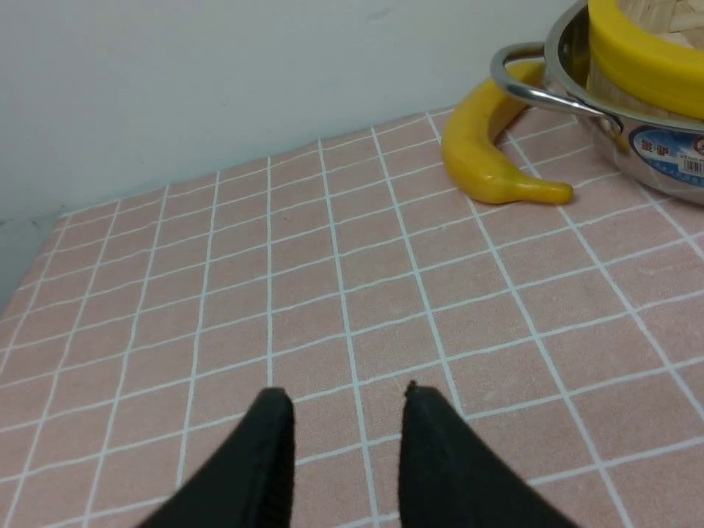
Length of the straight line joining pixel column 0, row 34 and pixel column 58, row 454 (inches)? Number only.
13
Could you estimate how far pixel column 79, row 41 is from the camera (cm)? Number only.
51
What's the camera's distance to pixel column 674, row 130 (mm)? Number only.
321
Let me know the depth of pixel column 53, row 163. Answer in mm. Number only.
574
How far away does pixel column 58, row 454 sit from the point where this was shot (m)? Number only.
0.36
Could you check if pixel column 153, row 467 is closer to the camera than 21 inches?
yes
